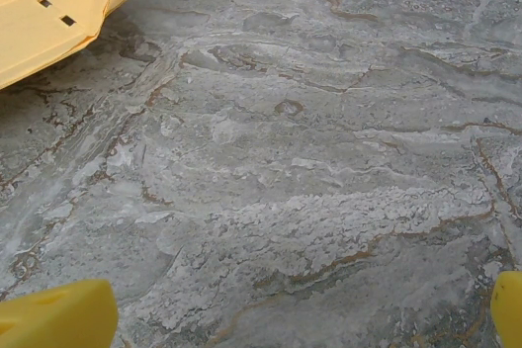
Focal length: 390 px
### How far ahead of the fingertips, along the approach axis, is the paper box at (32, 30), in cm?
17.3

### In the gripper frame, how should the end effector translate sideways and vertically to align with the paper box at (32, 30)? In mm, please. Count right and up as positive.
(-164, 38)

